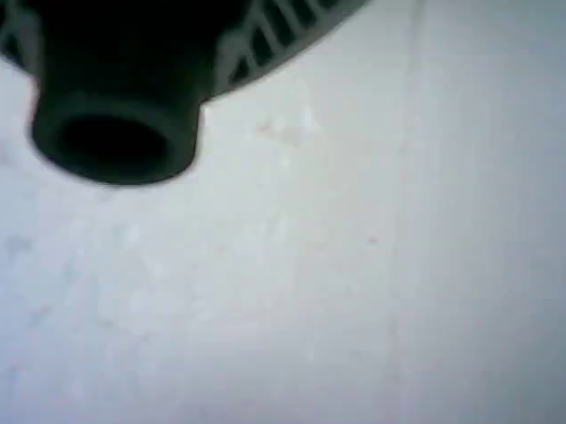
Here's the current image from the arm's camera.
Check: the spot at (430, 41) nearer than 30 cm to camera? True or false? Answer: True
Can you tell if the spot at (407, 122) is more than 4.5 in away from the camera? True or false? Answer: True
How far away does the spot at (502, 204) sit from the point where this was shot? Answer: ~22.2 cm
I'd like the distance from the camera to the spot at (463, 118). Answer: ~20.9 cm
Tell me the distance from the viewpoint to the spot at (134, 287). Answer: ~24.3 cm
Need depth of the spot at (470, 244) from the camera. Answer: ~23.0 cm
